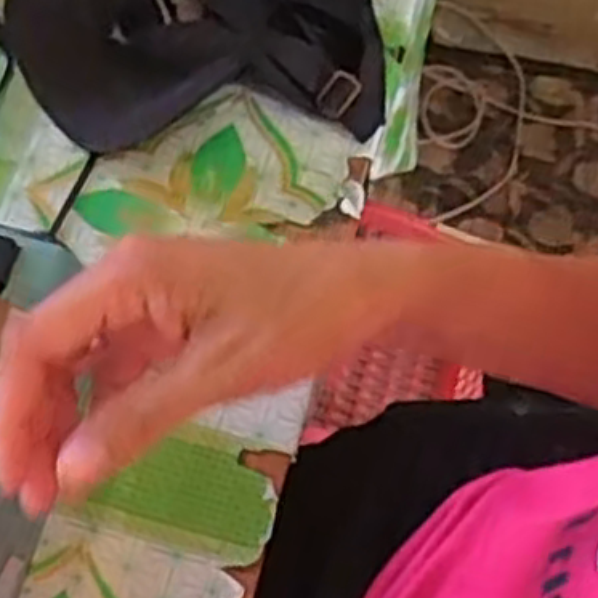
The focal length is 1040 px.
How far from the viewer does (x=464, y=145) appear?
1.313 m

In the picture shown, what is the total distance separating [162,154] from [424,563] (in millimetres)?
275

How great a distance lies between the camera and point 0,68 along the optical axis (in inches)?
24.87

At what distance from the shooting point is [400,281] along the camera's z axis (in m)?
0.332

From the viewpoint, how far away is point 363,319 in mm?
322

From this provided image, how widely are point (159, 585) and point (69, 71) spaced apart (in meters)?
0.300

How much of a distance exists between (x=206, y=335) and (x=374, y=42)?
0.360m

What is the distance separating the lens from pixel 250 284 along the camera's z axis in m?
0.316

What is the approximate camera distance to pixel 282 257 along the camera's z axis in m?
0.324

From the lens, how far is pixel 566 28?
1.422 metres

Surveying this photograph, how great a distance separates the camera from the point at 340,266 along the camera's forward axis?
1.076 ft

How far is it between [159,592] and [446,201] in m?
0.861

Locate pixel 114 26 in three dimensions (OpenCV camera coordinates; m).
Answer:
(-0.107, -0.156, 0.608)

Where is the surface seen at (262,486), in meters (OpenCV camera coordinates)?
(-0.019, 0.098, 0.535)

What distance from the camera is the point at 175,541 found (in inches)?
20.60

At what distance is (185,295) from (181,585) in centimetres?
25.0

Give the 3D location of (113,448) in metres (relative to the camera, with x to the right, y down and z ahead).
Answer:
(-0.056, 0.045, 0.309)
